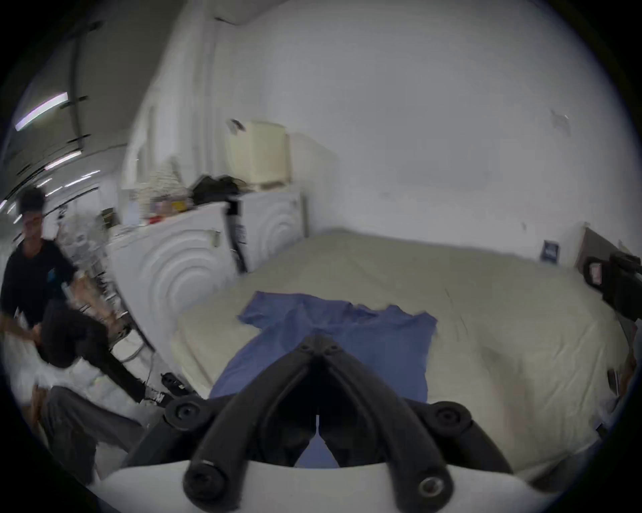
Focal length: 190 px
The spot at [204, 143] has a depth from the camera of 1316 mm.
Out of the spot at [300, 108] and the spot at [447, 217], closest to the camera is the spot at [447, 217].
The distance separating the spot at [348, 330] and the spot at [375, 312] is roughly 108 mm.
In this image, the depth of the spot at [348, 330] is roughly 487 mm.
